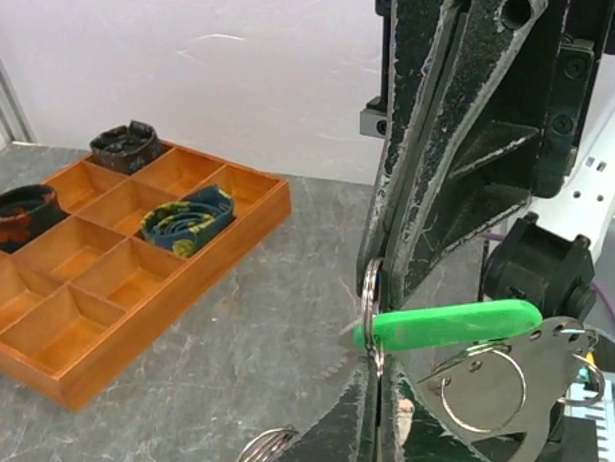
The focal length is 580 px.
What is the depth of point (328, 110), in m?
0.766
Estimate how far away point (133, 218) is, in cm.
70.7
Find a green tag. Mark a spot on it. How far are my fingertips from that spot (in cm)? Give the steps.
Where the fingertips would meet: at (380, 370), depth: about 14.9 cm
Green tag: at (498, 318), depth: about 14.2 cm
Forward = object depth - fingertip depth = 14.2 - 14.9 = -0.7 cm
Right of the fingertips: about 2.9 cm
Down from the fingertips: about -1.3 cm
Distance = sqrt(forward^2 + right^2 + down^2) = sqrt((-0.7)^2 + 2.9^2 + (-1.3)^2) = 3.3 cm
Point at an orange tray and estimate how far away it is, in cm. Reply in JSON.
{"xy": [53, 309], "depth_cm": 56.1}
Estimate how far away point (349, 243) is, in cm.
69.1
